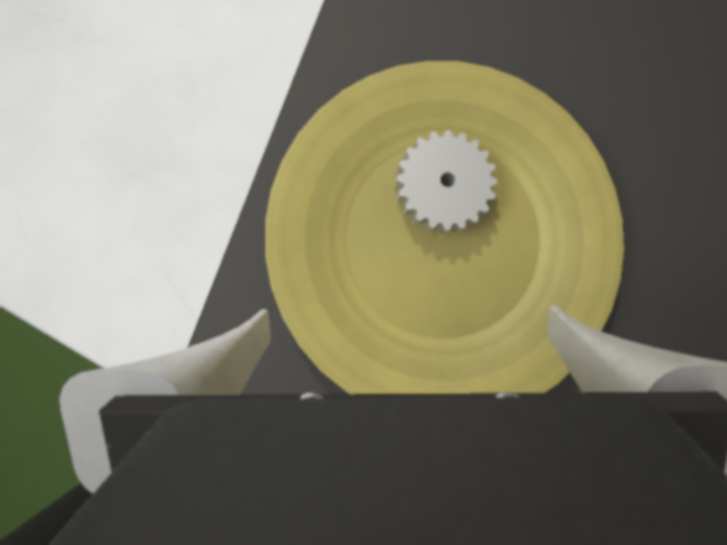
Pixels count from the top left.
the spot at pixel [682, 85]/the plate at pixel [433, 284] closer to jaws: plate
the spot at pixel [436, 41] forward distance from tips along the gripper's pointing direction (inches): 6.8
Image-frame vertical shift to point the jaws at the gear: up
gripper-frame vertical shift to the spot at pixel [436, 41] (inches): up: 4.4
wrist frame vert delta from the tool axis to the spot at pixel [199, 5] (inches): up: 5.2
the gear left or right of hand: right
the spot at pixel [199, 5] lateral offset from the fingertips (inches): left: 4.8
